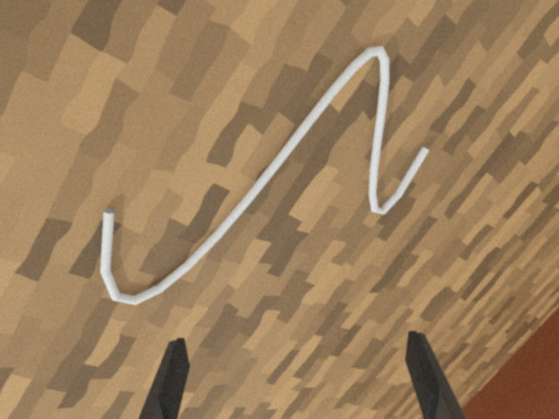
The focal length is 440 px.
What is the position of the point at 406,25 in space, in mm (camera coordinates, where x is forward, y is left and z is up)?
(209, -61, 88)

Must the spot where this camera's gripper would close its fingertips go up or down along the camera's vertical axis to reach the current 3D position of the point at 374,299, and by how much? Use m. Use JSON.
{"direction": "down", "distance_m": 0.021}

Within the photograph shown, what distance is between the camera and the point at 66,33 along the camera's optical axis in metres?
0.15

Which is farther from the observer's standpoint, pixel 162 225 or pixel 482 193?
pixel 482 193

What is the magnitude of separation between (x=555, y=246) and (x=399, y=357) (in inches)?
6.59

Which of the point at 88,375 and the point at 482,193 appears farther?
the point at 482,193

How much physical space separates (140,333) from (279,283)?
0.08m

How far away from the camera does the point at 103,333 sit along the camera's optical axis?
0.23 m

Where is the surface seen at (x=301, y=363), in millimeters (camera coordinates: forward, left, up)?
(318, -16, -112)

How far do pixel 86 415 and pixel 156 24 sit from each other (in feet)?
0.73

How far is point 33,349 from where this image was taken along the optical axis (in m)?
0.22

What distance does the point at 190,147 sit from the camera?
196 millimetres

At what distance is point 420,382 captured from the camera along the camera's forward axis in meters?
0.12

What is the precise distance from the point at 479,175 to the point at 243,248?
16.6 cm

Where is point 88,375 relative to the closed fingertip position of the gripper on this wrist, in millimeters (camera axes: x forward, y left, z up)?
(105, 111, -49)

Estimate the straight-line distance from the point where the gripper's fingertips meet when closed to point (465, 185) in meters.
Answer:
0.20

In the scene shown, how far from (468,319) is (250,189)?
269mm

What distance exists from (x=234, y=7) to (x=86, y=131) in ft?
0.25

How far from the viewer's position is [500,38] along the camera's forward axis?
236mm

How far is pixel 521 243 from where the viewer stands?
35.6 centimetres

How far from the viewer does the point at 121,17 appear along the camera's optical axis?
160 mm

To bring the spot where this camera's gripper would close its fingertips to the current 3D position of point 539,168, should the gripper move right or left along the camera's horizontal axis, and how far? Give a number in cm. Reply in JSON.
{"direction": "right", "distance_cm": 18.1}

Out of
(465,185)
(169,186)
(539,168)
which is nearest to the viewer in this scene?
(169,186)

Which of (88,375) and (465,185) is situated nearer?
(88,375)

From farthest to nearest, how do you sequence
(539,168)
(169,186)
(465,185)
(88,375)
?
(539,168) → (465,185) → (88,375) → (169,186)

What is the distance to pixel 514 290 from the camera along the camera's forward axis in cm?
39.2

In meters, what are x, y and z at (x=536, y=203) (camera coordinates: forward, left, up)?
(0.335, -0.197, 0.004)
